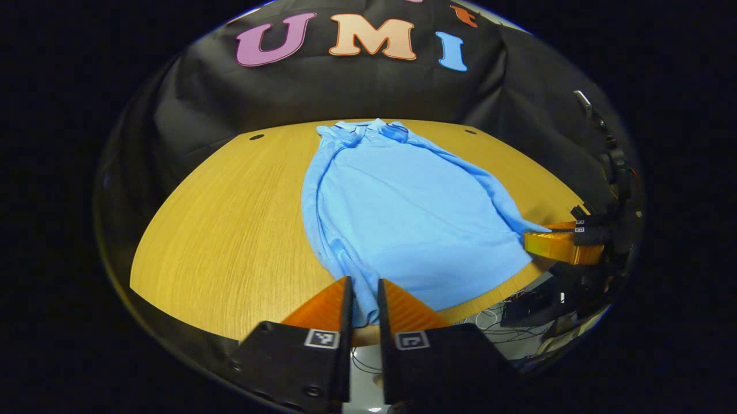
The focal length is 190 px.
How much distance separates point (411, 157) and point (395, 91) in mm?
462

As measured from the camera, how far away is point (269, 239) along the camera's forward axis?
18.1 centimetres

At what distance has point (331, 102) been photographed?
1.847ft

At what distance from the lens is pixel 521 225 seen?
0.585 ft

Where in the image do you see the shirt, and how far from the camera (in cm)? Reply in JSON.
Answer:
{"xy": [397, 218], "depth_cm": 20.9}

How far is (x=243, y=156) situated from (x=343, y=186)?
32.0 cm

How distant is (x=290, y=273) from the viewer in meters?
0.152

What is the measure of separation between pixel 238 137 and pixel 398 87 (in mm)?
652

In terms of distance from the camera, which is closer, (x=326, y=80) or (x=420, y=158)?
(x=420, y=158)

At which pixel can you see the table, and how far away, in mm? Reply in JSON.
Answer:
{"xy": [230, 230], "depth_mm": 185}

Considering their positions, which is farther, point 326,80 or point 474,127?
point 474,127

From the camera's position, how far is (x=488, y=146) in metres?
0.481

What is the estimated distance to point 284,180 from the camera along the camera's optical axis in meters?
0.273

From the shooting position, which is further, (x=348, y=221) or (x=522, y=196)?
(x=522, y=196)

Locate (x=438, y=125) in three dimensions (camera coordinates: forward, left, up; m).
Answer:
(0.624, -0.283, 0.385)

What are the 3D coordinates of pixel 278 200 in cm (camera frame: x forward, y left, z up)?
(23.3, 12.3, 1.6)

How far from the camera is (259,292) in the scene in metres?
0.131

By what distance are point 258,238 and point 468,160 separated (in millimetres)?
434

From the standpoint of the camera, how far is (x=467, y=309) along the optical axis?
127 mm
